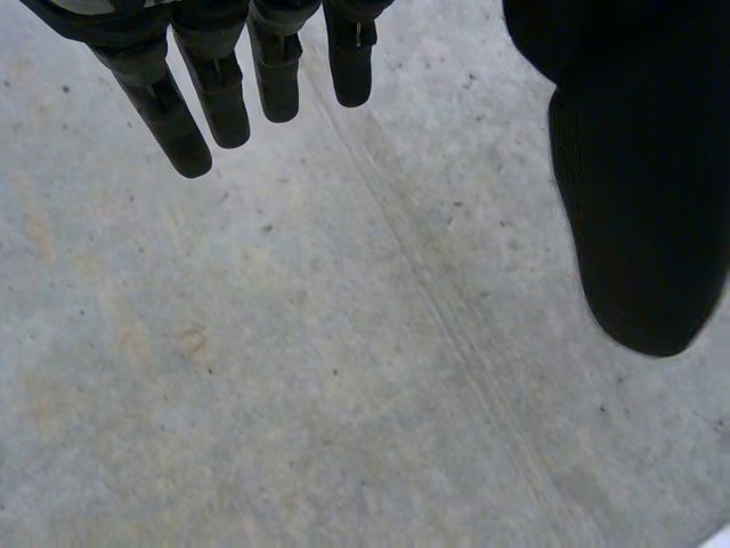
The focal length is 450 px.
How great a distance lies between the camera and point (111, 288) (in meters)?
0.460

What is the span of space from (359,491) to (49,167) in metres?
0.479

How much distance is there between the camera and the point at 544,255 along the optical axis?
519 mm

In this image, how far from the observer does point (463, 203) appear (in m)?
0.528

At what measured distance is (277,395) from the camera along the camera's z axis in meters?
0.447

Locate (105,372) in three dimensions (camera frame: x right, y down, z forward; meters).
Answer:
(-0.256, 0.093, 0.437)

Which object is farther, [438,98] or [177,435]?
[438,98]

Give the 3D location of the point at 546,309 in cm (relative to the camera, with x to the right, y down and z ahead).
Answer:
(20.3, 3.6, 50.0)

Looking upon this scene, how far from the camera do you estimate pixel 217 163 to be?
511 mm

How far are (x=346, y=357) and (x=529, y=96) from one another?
1.359 feet

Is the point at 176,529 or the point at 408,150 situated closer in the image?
the point at 176,529

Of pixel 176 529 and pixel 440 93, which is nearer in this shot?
pixel 176 529

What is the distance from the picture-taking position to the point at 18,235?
1.529 feet

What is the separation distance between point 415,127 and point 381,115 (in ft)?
0.146

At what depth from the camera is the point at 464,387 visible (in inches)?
18.39

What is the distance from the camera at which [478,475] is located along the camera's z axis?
1.456 ft

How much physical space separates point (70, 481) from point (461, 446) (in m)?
0.371

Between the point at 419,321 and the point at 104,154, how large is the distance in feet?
1.307

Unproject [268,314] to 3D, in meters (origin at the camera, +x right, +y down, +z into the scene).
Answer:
(-0.102, 0.038, 0.469)

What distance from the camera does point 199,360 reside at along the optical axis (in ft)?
1.474

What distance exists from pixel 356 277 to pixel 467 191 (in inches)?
6.78
